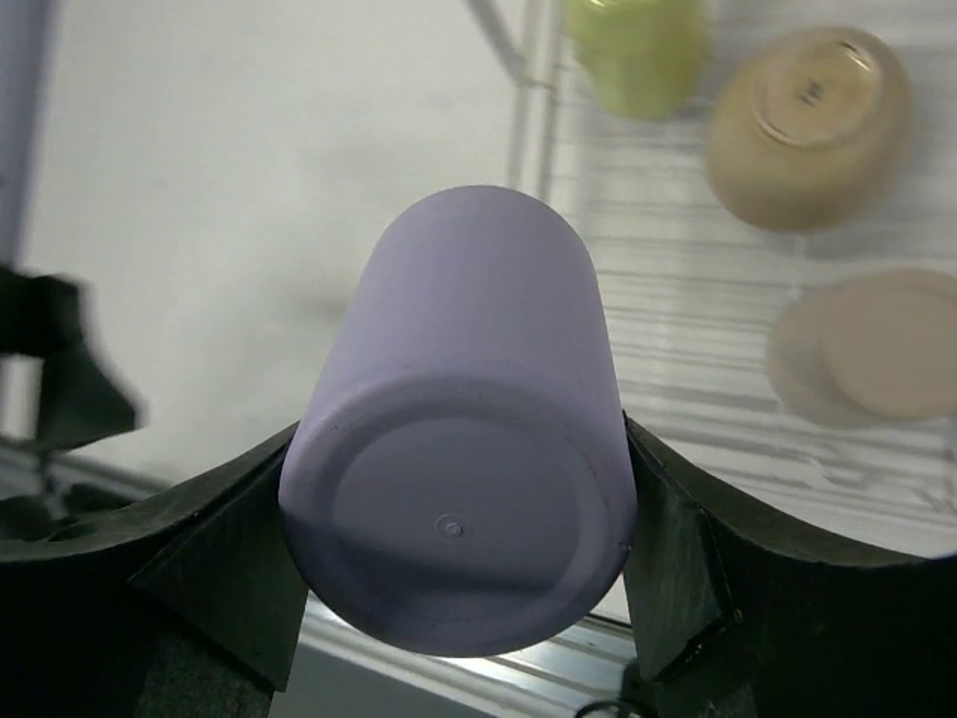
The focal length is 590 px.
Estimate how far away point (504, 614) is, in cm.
10.4
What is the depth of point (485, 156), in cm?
49.0
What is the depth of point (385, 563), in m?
0.10
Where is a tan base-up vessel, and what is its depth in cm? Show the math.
Pixel: (808, 126)
Edges: (752, 58), (863, 197)
Apparent size = √((863 − 752)² + (197 − 58)²) = 178 px
True size ≈ 9.8 cm
Depth = focal length × true size ÷ apparent size = 590 × 9.8 ÷ 178 = 32.5 cm
